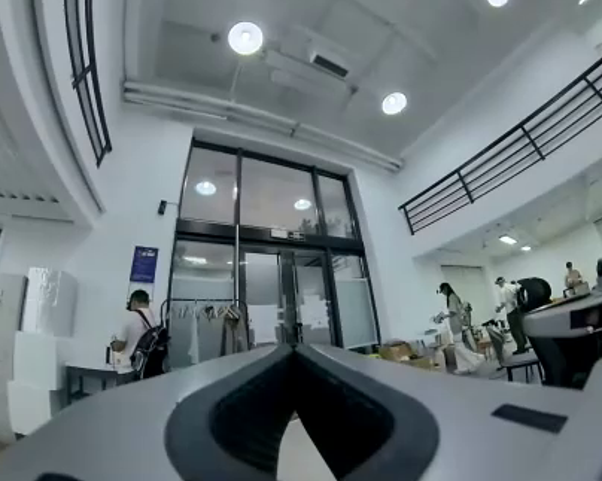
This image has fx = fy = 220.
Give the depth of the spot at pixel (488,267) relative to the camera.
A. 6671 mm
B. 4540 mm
B. 4540 mm
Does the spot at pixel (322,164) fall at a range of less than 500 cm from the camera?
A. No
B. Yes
B. Yes
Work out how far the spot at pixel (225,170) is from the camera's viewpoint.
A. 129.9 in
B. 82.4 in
A. 129.9 in
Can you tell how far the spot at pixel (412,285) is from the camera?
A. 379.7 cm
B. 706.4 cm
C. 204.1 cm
A. 379.7 cm
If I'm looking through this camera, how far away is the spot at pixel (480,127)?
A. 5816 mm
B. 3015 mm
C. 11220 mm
B. 3015 mm
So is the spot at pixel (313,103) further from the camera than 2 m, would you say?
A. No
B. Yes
B. Yes
